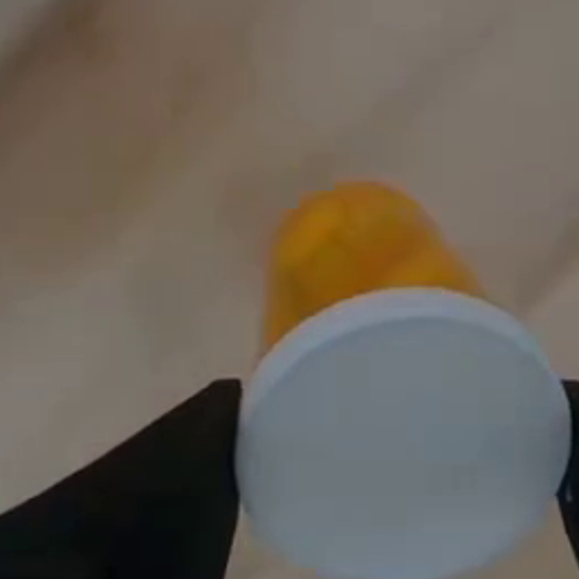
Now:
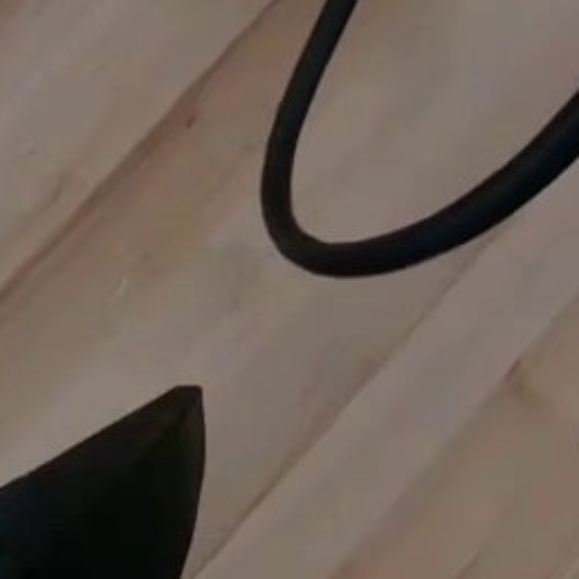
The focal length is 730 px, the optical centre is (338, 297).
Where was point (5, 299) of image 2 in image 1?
out of view
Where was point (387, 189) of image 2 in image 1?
[421, 177]
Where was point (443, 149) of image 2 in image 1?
[519, 112]
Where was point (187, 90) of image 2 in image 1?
out of view
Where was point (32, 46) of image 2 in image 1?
out of view
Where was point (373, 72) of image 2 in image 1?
out of view
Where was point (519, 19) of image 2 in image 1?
out of view
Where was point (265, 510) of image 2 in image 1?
out of view
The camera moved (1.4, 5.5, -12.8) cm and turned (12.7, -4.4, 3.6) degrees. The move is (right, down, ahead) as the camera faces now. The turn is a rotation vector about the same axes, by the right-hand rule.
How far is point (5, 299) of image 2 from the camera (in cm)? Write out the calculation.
Same point in image 1: out of view, so can't triangulate
Estimated depth: about 28.7 cm
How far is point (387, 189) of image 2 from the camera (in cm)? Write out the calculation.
Same point in image 1: (421, 177)
Lens distortion: small
With the camera's turn undone = (421, 177) rotated by (-12.7, 4.4, -3.6) degrees = (475, 333)
Parallax in y = 333 - 189 = 144 px
Pixels from centre = 333 - 297 = 36 px
Depth = (focal length * move down - pixels from centre * move ahead) / parallax = (730 * 5.5 - 36 * (-12.8)) / 144 = (4015 - (-460.8)) / 144 = 4475.8 / 144 = 31.1 cm
